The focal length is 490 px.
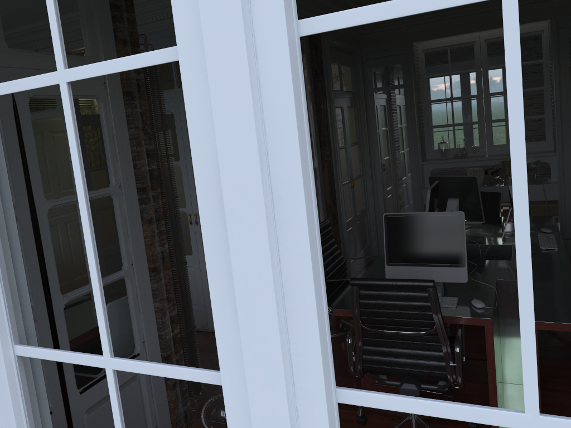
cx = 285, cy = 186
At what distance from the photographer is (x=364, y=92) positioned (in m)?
6.30

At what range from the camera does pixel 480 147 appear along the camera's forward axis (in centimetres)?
614

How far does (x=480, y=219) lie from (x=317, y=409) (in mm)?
3998

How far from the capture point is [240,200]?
728mm

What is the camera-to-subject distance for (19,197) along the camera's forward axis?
2.02 m

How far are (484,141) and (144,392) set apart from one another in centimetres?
501

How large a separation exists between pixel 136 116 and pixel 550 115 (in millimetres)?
5008

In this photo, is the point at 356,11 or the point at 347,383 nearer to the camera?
the point at 356,11

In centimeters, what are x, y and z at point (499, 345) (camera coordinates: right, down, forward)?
(129, 96, 298)

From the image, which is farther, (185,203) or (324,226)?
(185,203)

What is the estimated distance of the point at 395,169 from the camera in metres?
7.78

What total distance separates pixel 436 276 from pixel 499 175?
7.09 metres

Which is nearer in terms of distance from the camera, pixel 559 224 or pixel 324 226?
pixel 324 226

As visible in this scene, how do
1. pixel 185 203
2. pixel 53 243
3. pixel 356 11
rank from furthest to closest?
pixel 185 203, pixel 53 243, pixel 356 11

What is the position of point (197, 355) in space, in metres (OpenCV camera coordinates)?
(-0.53, 1.02, 2.97)

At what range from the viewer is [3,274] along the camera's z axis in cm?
106

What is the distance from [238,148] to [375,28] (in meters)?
5.78

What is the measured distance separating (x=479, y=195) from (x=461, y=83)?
7.65 feet

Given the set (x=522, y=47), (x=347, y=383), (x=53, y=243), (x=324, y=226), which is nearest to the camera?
(x=53, y=243)

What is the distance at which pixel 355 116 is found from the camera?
611 centimetres

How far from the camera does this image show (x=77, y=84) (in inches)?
91.2

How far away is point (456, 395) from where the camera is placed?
3.16m

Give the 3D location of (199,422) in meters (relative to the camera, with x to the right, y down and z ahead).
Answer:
(-0.55, 1.52, 3.18)
